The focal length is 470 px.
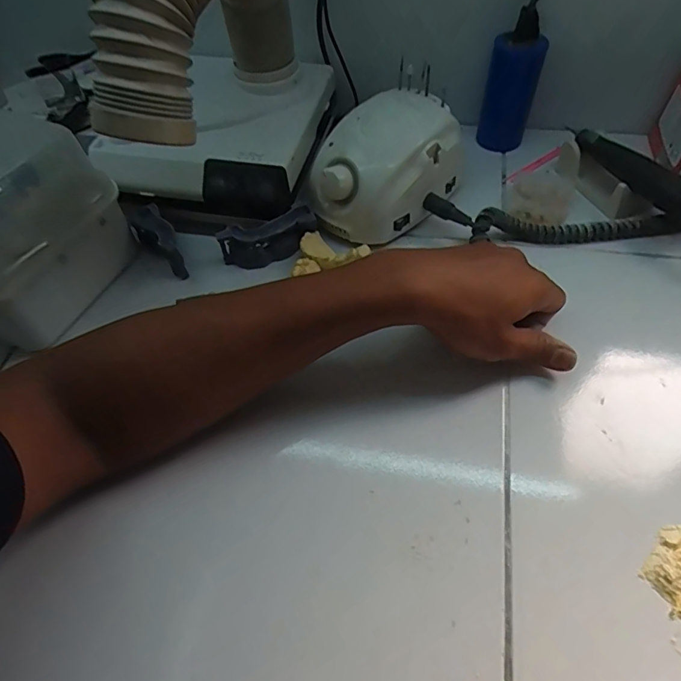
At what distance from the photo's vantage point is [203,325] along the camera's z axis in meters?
0.29

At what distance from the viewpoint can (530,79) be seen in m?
0.47

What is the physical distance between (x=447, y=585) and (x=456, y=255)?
0.671 ft

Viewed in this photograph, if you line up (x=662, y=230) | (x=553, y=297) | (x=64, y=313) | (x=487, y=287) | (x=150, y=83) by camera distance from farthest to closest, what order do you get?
1. (x=662, y=230)
2. (x=64, y=313)
3. (x=553, y=297)
4. (x=487, y=287)
5. (x=150, y=83)

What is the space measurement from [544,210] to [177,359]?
348 mm

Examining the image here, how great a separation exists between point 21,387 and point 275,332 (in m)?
0.14

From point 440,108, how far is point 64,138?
1.004ft

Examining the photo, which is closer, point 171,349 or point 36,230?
point 171,349

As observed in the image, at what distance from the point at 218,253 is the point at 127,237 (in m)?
0.08

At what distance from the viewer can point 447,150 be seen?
1.406ft

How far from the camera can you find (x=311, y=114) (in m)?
0.46

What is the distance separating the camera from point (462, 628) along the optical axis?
26.8 centimetres

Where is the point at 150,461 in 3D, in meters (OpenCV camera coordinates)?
(-0.126, 0.080, 0.313)

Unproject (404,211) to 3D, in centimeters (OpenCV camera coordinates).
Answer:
(5.7, -11.5, 42.3)

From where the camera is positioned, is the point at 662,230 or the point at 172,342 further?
the point at 662,230

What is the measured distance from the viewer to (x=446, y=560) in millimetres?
288

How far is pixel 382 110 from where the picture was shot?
0.43m

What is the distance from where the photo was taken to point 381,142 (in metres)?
0.41

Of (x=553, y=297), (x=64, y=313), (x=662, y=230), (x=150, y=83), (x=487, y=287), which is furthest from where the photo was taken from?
(x=662, y=230)

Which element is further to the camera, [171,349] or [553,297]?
[553,297]

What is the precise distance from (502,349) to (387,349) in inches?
3.39

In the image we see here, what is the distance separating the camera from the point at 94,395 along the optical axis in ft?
0.87

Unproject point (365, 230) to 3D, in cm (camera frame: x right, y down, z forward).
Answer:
(2.3, -9.9, 42.8)
